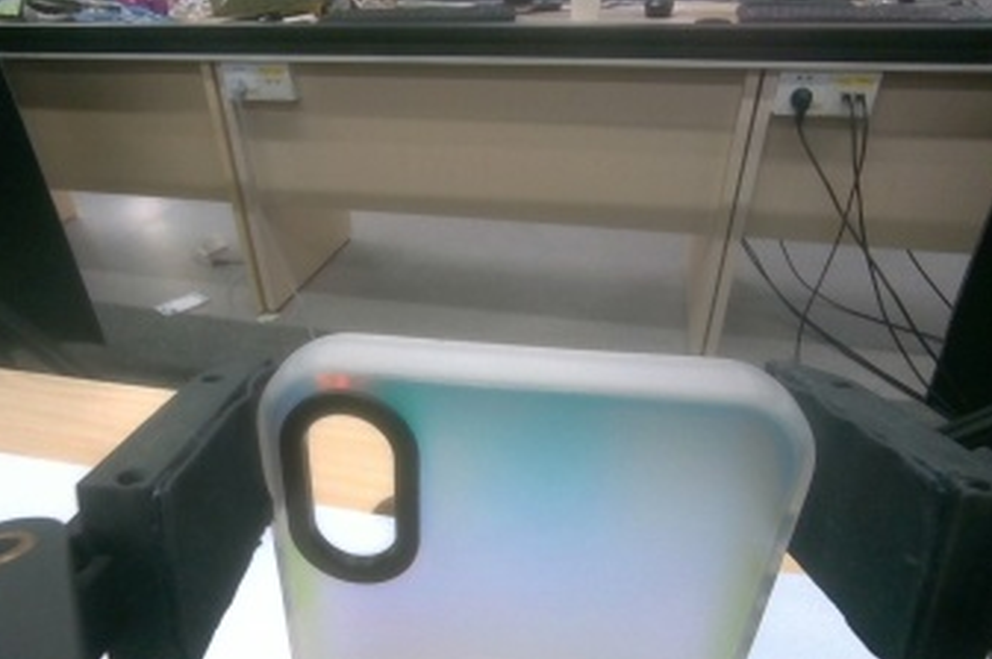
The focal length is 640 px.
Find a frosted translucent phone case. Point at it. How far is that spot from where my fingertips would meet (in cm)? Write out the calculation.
Where the fingertips would meet: pixel (506, 388), depth ~ 11.2 cm
Frosted translucent phone case: pixel (604, 489), depth ~ 8.1 cm
Forward = object depth - fingertip depth = 8.1 - 11.2 = -3.1 cm
Right of the fingertips ~ 1.0 cm
Down from the fingertips ~ 1.1 cm
Straight-line distance = sqrt(forward**2 + right**2 + down**2) = sqrt((-3.1)**2 + 1.0**2 + 1.1**2) = 3.4 cm
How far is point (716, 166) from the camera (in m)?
1.404
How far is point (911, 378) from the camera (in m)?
1.549
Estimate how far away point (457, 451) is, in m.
0.080
